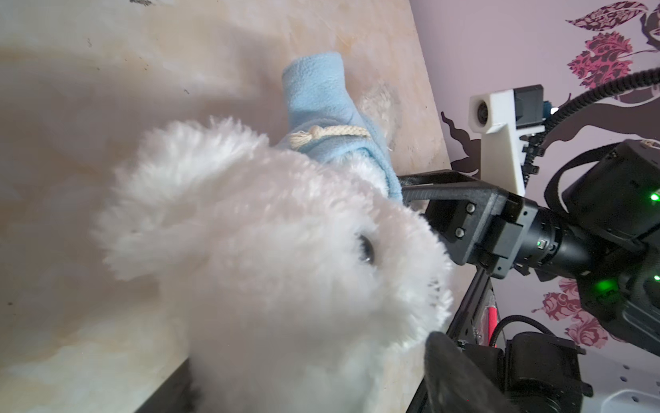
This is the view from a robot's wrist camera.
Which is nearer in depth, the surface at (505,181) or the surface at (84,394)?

The surface at (84,394).

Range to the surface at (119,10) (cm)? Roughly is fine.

About 16 centimetres.

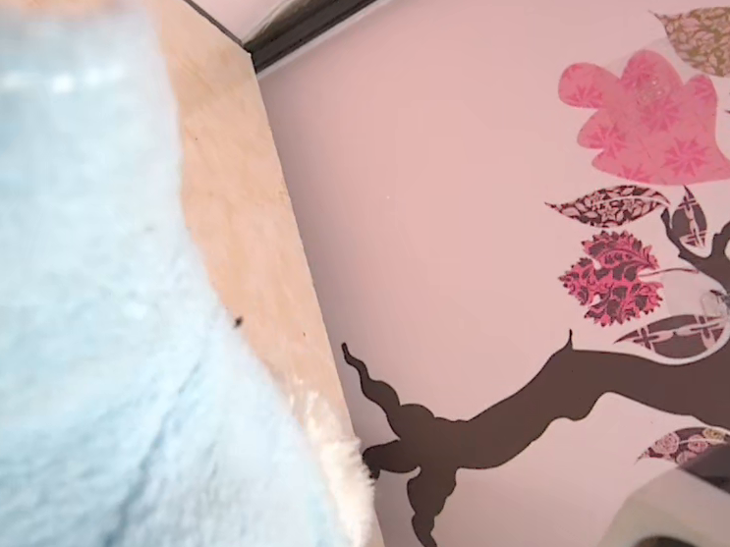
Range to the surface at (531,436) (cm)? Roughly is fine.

About 76 centimetres.

